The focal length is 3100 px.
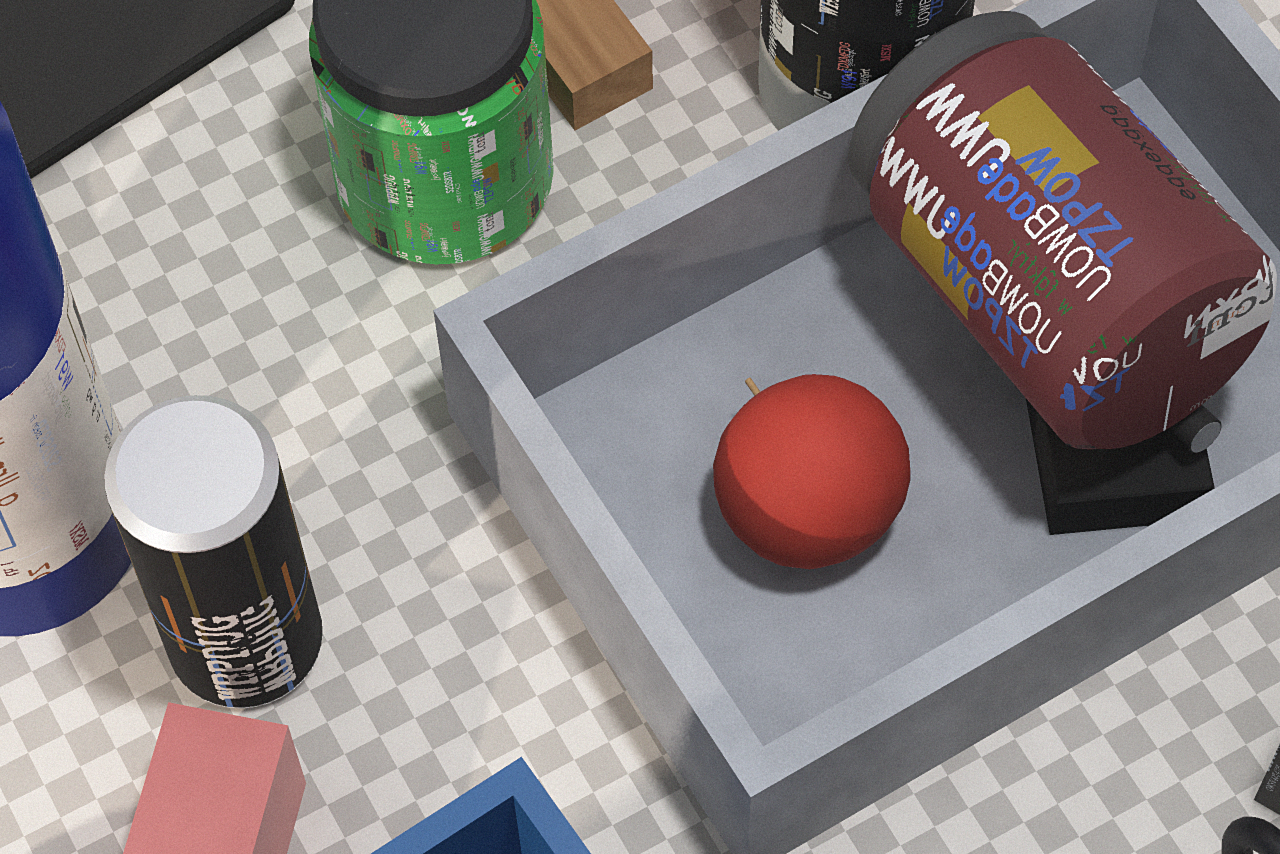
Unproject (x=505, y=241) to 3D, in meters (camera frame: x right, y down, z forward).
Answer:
(-0.048, -0.067, 1.118)

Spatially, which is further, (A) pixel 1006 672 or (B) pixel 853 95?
(B) pixel 853 95

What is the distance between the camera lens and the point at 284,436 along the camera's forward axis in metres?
1.093

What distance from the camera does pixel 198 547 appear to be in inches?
36.61

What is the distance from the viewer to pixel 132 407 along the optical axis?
3.607 ft

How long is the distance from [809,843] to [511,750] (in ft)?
0.342

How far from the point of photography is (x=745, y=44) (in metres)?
1.166

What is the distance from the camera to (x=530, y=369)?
1.075 m

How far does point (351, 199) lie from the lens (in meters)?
1.105

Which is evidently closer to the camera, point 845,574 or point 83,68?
point 845,574

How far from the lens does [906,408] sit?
3.581 feet

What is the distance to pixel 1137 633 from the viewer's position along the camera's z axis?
1.036 meters

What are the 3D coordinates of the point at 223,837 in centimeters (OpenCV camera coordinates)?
(-13.0, 12.9, 97.1)

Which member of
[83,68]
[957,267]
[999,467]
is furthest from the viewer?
[83,68]

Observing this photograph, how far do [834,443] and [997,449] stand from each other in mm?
94

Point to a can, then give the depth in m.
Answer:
[216,549], 0.932 m

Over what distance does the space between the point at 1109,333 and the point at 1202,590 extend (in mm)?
119

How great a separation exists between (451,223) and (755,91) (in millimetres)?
137
